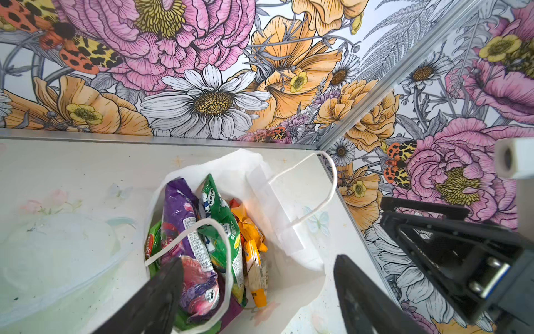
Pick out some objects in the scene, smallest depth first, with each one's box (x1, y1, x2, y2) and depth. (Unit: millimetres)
1. purple snack bag: [161, 178, 220, 316], 181 mm
2. green snack bag: [145, 221, 162, 277], 232 mm
3. orange snack package: [245, 240, 267, 308], 251 mm
4. green snack bag: [198, 174, 244, 304], 255 mm
5. orange snack package: [230, 199, 268, 252], 275 mm

